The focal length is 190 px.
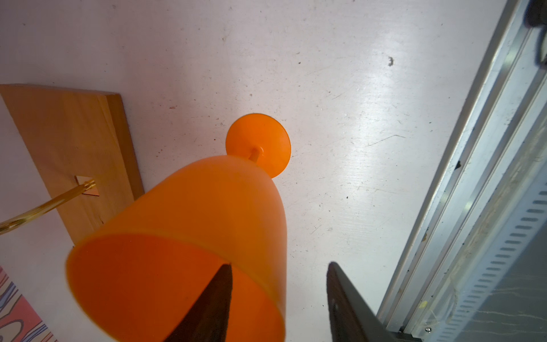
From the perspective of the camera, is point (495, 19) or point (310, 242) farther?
point (310, 242)

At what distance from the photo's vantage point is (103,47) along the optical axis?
192mm

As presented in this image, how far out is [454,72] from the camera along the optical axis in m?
0.17

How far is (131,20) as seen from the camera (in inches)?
7.09

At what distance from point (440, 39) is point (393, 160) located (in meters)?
0.11

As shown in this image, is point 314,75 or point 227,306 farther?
point 314,75

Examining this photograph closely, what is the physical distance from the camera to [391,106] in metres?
0.19

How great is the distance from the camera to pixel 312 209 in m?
0.24

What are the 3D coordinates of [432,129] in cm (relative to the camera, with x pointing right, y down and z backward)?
(16.1, -3.6, -19.4)

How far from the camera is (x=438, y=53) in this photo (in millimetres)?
168

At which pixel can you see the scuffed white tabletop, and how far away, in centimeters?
[355, 118], 19.6 centimeters

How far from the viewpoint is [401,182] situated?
0.22 metres

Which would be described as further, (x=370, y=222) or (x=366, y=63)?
(x=370, y=222)

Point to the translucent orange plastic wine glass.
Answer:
(206,206)

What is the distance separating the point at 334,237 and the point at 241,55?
23.4 cm

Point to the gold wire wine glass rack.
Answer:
(68, 142)

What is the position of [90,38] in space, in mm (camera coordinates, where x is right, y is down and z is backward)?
(-183, -121, -190)

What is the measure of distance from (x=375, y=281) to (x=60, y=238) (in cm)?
50.6

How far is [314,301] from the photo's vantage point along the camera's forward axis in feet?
1.04

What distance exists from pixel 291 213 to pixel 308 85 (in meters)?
0.14
